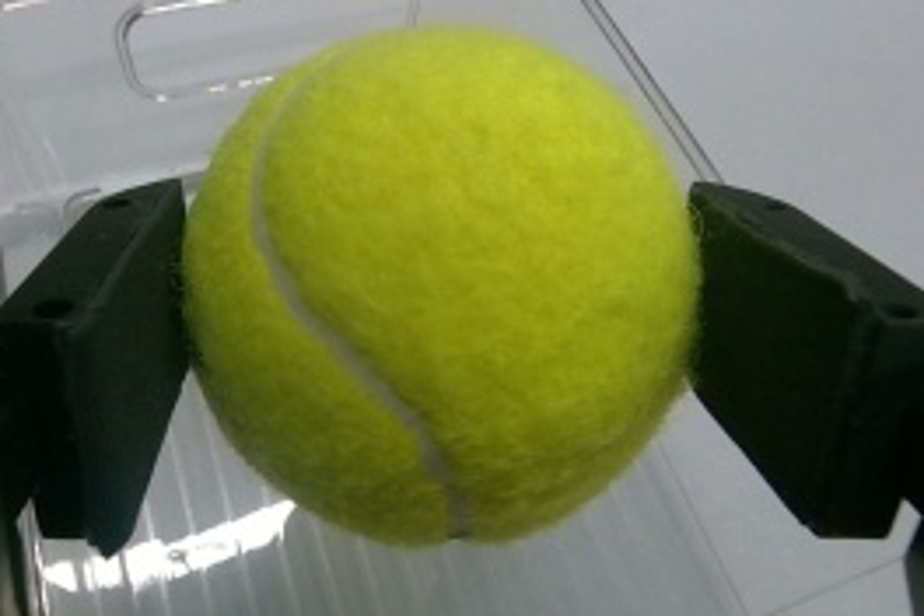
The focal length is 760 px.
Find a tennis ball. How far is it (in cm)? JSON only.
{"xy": [439, 281], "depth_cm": 8.4}
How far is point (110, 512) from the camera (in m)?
0.083
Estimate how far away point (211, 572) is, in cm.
19.3
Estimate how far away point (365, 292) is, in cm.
8.5
